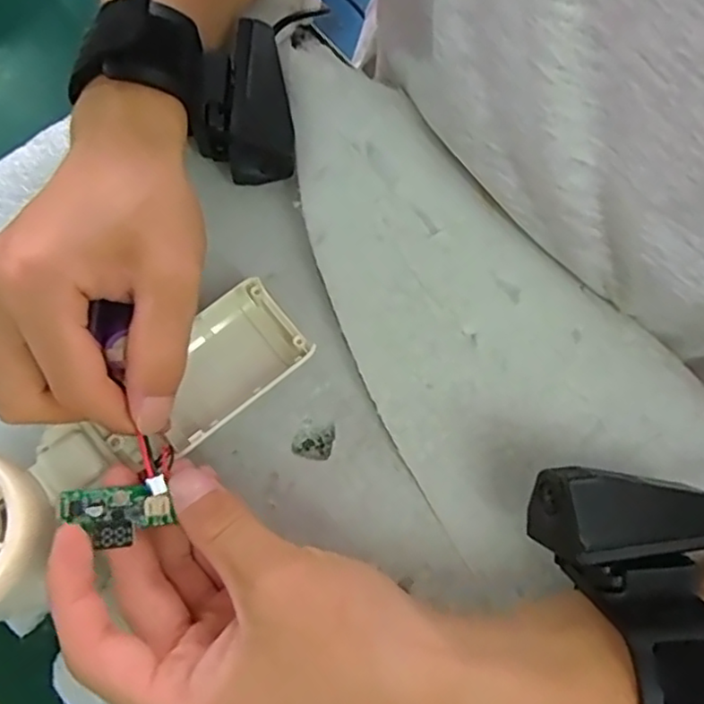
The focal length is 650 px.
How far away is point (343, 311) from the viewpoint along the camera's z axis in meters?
0.270

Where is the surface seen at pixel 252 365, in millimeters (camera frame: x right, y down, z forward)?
(-41, 6, 266)

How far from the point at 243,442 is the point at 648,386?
0.574 feet

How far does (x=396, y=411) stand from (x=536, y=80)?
135 millimetres

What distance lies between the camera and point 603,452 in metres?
0.272

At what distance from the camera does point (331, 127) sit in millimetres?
294

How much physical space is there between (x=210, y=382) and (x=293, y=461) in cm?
4.9

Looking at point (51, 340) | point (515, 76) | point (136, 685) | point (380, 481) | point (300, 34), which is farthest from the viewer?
point (300, 34)

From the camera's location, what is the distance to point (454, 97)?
0.275 m

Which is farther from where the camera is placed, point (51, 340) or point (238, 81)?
point (238, 81)

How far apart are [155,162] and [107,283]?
0.049m

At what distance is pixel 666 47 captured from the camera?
7.52 inches

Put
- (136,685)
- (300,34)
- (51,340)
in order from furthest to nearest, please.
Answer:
1. (300,34)
2. (51,340)
3. (136,685)

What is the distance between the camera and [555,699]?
0.633ft

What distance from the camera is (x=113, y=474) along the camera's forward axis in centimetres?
22.5

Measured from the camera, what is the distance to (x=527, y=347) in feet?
0.904

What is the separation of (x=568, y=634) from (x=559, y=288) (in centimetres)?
14.6

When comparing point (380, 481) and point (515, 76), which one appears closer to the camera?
point (515, 76)

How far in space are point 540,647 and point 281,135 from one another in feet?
0.716

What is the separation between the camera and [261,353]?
0.267m

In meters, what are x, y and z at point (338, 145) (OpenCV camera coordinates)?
(-0.006, -0.093, 0.292)

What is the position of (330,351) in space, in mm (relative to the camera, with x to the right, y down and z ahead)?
(-10, 0, 282)

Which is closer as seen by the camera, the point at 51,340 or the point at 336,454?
the point at 51,340
